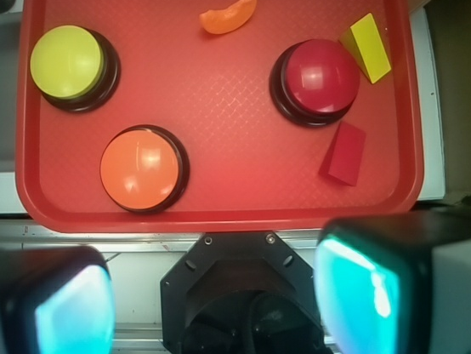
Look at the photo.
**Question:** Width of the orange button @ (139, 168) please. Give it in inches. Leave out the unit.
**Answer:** 2.8

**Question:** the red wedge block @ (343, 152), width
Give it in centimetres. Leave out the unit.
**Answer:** 3.5

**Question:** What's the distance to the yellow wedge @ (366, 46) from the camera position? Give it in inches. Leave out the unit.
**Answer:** 11.0

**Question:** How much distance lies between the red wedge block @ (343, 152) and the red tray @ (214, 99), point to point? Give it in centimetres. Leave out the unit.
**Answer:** 14.2

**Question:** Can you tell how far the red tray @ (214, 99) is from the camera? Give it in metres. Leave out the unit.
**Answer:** 0.291

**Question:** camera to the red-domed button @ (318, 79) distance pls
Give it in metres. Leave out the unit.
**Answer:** 0.258

